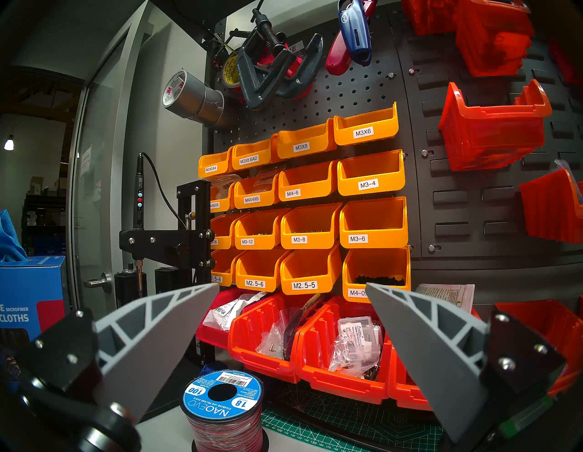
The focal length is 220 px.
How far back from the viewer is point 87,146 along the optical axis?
1.113 metres

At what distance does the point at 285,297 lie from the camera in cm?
39.4

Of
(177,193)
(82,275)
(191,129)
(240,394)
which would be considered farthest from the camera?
(82,275)

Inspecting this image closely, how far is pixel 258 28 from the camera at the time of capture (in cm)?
31.4

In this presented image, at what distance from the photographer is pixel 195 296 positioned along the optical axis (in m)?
0.085

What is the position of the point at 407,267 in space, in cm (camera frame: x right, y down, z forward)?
(15.6, 5.4, 28.5)

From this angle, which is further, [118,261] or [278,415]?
[118,261]

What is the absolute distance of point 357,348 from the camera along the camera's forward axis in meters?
0.283

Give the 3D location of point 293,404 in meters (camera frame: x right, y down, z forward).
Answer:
(0.004, 0.272, 0.309)

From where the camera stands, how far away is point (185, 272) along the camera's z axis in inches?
17.55

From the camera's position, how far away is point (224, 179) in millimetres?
454

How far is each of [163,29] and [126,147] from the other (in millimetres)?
652

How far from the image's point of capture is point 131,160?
95.7cm

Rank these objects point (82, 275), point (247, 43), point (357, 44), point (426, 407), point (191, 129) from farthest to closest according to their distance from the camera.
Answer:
point (82, 275)
point (191, 129)
point (247, 43)
point (357, 44)
point (426, 407)

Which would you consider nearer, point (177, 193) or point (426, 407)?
point (426, 407)

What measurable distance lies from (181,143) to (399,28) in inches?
29.46

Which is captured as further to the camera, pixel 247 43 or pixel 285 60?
pixel 247 43

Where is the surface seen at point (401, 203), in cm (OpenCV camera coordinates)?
(17.1, -3.6, 33.1)

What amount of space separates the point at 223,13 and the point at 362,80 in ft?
1.622

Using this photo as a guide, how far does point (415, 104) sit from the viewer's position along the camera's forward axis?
0.337m

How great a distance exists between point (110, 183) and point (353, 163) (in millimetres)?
928

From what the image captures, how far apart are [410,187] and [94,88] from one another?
78.17 inches

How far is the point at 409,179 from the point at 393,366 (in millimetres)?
276
